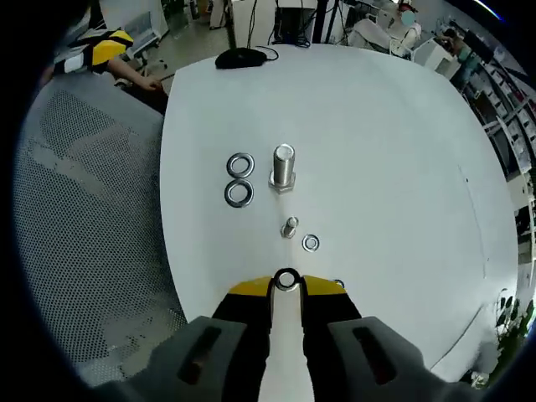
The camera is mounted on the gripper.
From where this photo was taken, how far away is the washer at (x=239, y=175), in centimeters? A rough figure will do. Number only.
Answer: 22
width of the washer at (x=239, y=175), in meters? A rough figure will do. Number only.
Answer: 0.04
